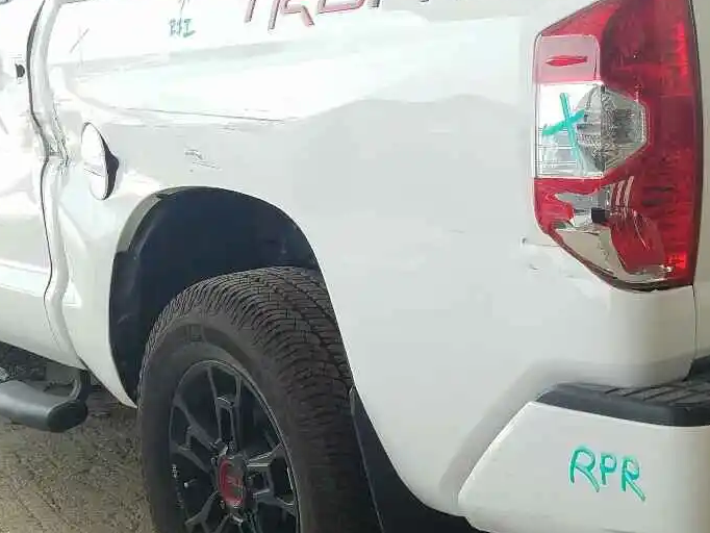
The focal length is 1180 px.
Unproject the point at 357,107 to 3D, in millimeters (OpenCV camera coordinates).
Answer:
(5, -269, 2006)

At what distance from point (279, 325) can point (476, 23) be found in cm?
79

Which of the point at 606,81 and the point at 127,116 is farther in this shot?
the point at 127,116

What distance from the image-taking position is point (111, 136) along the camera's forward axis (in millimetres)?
2736

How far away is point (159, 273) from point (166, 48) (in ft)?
1.98

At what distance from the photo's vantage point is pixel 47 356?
336 centimetres

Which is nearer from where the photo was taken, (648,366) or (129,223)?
(648,366)

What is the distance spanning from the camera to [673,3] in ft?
5.20

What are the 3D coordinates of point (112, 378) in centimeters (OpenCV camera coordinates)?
(-59, 27, 297)

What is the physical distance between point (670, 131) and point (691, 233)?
0.15m

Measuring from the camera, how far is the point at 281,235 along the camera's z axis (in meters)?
2.73

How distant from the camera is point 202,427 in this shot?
2.62m

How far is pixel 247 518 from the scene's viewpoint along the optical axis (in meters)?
2.54

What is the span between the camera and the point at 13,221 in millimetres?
3282

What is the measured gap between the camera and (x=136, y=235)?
2.78 meters

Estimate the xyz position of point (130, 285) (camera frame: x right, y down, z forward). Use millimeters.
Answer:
(-523, 44, 2838)

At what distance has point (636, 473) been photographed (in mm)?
1609

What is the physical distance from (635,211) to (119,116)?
1430mm

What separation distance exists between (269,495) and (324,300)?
0.42m

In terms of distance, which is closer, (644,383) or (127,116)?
(644,383)

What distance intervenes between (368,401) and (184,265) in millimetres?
935
